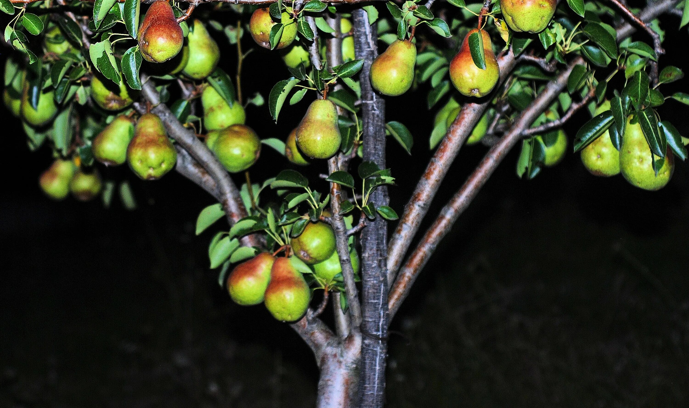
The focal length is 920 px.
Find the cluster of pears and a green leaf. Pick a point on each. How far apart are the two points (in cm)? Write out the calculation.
Cluster of pears: pixel (288, 274), depth: about 120.8 cm
Green leaf: pixel (105, 60), depth: about 110.2 cm
Offset in the image plane: about 33.9 cm
Depth offset = 120.8 - 110.2 = 10.6 cm
Distance = sqrt(offset in the image plane^2 + depth offset^2) = sqrt(33.9^2 + 10.6^2) = 35.5 cm
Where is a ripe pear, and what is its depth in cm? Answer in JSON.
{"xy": [642, 160], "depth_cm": 119.7}
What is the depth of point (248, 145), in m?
1.323
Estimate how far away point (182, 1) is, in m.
1.075
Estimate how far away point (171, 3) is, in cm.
108.6
